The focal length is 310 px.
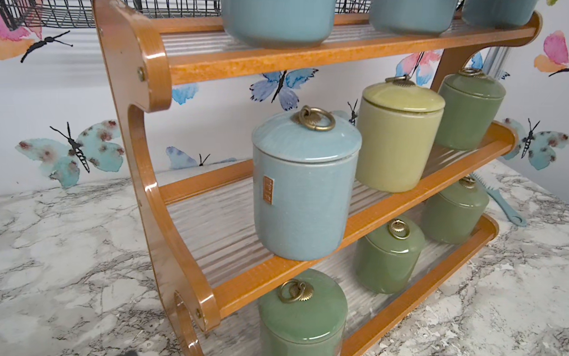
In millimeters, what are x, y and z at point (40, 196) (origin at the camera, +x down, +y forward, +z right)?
(29, 492, -397)

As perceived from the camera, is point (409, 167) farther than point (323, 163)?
Yes

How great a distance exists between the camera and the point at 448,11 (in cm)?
26.6

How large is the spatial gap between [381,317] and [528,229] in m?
0.39

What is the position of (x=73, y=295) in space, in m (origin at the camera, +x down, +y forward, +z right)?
(0.134, 0.364, -0.258)

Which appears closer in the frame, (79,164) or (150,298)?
(150,298)

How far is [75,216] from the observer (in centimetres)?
46.4

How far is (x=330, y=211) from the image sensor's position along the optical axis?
217 mm

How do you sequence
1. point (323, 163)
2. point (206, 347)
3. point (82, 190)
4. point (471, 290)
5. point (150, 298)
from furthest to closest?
point (82, 190)
point (471, 290)
point (150, 298)
point (206, 347)
point (323, 163)

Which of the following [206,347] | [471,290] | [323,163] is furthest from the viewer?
[471,290]

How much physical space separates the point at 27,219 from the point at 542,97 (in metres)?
1.04

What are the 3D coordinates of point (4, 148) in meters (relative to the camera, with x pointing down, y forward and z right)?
(-0.040, 0.456, -0.421)

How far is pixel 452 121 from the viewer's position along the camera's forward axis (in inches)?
16.04

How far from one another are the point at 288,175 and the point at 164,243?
10.7 cm

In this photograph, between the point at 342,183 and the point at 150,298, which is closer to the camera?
the point at 342,183

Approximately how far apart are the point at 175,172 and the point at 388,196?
411mm

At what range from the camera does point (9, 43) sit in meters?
0.40

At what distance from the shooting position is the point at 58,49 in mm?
427

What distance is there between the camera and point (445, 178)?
35.5 centimetres

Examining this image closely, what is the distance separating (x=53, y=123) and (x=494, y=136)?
666mm

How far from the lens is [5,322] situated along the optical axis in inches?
13.00

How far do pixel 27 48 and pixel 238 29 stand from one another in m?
0.39

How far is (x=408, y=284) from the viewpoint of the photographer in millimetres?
424
